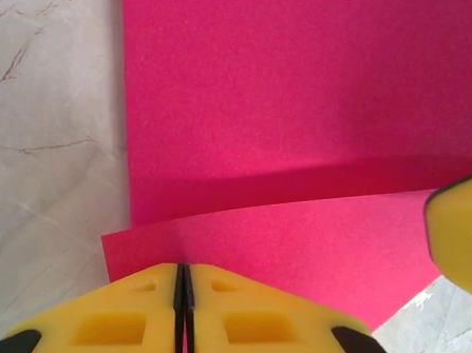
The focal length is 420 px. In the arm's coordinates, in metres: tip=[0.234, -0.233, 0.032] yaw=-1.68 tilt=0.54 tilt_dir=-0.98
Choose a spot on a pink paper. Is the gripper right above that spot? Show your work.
Pink paper: at (338, 253)
Spot straight below the gripper: (160, 260)
Offset right in the picture ~ 0.053 m
Offset up in the picture ~ -0.005 m
Picture right, in the arm's axes = (cos(yaw), sin(yaw)) = (cos(-1.68), sin(-1.68)) = (-0.109, -0.994)
Picture up, in the arm's axes = (-sin(yaw), cos(yaw)) = (0.994, -0.109)
Move = offset right * picture right + offset up * picture up = 0.053 * (-0.109, -0.994) + (-0.005) * (0.994, -0.109) = (-0.011, -0.052) m
Goal = tip + move = (0.234, -0.233) + (-0.011, -0.052) = (0.223, -0.285) m
Distance to move = sqrt((-0.011)**2 + (-0.052)**2) = 0.053 m
Lined up (within 0.02 m)? 0.053 >= 0.02, so no
